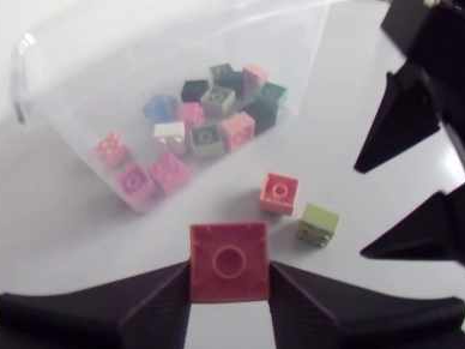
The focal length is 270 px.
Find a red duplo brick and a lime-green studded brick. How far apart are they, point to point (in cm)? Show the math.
Red duplo brick: pixel (229, 245), depth ≈ 10.3 cm
Lime-green studded brick: pixel (319, 222), depth ≈ 21.5 cm
Gap in the image plane ≈ 7.4 cm
Depth gap = 21.5 - 10.3 = 11.2 cm
Straight-line distance = √(gap in the image plane² + depth gap²) = √(7.4² + 11.2²) = 13.4 cm
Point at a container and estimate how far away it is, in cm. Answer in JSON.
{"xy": [116, 53], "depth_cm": 11.6}
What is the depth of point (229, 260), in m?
0.102
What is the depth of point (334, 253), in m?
0.233
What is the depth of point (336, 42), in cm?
43.4
